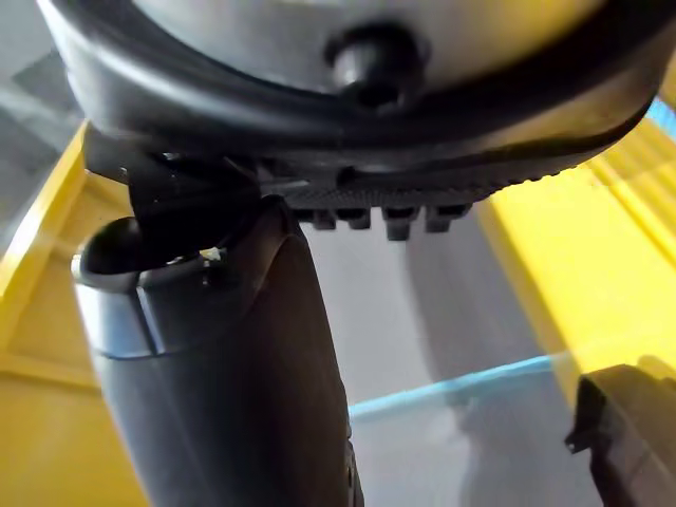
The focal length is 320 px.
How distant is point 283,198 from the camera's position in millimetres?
81

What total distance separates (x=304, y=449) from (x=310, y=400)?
1.0 centimetres

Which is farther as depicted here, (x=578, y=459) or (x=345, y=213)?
(x=578, y=459)

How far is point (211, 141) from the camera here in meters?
0.061

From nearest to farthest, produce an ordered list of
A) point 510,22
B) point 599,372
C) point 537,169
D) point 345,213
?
1. point 510,22
2. point 537,169
3. point 345,213
4. point 599,372

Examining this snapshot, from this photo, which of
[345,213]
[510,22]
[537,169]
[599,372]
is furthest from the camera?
[599,372]

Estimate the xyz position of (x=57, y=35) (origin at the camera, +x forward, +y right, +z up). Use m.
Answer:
(0.054, -0.050, 0.039)

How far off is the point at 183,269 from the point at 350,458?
0.080m

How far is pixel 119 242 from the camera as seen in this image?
0.222 feet

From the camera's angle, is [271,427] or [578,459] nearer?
[271,427]

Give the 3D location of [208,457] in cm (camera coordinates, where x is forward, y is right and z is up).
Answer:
(6.0, -2.6, -3.8)

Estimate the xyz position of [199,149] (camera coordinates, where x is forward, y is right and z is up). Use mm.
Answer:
(64, -29, 22)

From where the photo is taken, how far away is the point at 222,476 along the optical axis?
0.062 m

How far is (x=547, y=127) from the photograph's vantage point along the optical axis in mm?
59

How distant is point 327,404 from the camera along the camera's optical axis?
77 mm

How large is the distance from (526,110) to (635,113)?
0.095 feet

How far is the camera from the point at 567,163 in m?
0.071

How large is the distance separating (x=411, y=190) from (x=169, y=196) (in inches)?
2.20

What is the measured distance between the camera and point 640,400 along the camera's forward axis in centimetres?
12.3

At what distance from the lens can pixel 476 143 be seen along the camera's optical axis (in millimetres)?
58

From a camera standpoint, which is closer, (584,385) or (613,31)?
(613,31)

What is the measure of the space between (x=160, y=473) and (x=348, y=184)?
7.2 cm
